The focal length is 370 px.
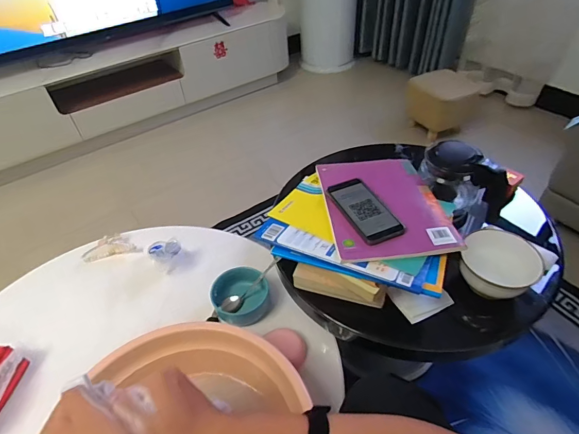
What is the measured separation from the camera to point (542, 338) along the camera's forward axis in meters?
1.102

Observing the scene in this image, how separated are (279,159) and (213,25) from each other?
827 millimetres

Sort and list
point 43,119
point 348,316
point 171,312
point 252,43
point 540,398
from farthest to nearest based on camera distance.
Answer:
point 252,43 → point 43,119 → point 540,398 → point 171,312 → point 348,316

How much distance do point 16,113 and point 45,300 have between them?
129.8 centimetres

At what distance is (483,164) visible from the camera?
723 millimetres

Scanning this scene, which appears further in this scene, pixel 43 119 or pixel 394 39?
pixel 394 39

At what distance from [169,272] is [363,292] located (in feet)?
1.507

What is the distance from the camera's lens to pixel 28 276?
0.836 m

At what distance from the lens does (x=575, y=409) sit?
95.2 centimetres

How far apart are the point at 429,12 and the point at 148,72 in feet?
5.154

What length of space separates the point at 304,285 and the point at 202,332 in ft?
0.639

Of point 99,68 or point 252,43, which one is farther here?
point 252,43

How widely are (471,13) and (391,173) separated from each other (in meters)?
1.683

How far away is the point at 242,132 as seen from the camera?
82.61 inches

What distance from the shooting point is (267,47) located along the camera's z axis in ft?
7.295

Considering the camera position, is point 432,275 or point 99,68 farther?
point 99,68

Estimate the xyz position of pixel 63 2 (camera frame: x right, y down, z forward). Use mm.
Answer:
(-1016, -961, 1710)

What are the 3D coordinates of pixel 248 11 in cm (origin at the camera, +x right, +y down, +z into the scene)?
(-24.4, -123.3, 226.8)

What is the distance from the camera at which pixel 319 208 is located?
0.711m

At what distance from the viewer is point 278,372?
0.540m

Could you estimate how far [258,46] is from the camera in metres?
2.191

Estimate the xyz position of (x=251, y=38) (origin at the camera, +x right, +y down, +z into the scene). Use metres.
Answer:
(-0.214, -1.015, 2.150)

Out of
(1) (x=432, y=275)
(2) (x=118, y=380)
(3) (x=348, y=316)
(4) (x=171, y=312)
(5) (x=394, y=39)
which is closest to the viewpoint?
(2) (x=118, y=380)
